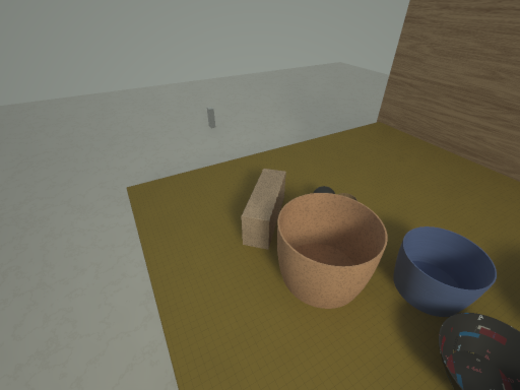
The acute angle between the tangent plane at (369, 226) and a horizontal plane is 88°.
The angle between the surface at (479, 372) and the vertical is 90°.
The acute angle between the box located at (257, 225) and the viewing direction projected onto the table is 14°.
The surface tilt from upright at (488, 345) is 29°.
